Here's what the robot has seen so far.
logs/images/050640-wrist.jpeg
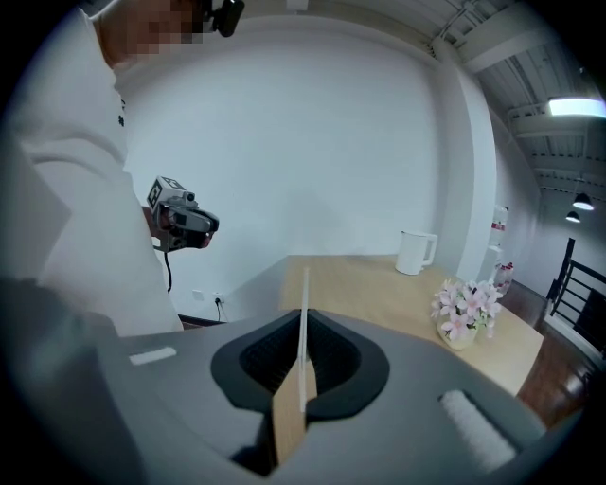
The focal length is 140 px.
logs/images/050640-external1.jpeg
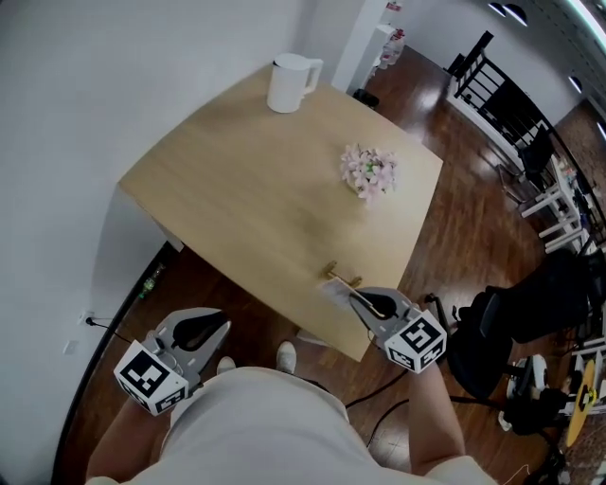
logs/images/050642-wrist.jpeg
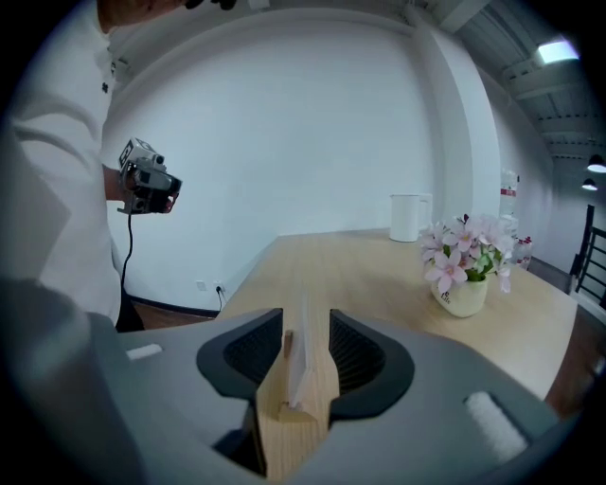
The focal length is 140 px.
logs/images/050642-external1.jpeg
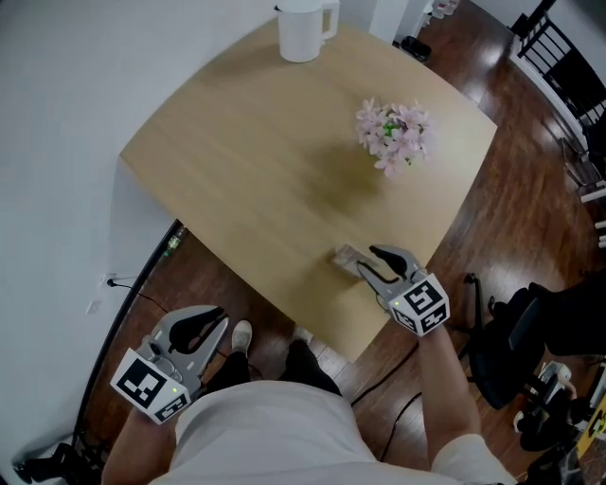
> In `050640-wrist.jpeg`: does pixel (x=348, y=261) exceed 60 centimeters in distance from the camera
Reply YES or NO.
YES
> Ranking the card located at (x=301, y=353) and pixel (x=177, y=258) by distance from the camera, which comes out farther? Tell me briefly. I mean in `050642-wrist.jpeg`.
It would be pixel (x=177, y=258).
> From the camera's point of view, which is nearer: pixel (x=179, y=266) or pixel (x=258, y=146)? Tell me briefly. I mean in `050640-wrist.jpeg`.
Should be pixel (x=258, y=146).
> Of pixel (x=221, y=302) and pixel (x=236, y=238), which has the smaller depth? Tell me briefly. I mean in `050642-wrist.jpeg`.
Closer: pixel (x=236, y=238)
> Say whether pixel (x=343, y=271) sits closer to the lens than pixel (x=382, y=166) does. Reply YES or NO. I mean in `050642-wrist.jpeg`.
YES
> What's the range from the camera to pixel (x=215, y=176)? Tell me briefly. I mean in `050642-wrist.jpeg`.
Depth: 83.2 centimeters.
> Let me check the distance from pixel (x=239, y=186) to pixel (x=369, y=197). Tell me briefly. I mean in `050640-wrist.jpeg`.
Around 82.3 centimeters.
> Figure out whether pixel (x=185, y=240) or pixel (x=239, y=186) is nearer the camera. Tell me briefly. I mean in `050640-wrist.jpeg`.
Pixel (x=185, y=240) is nearer.
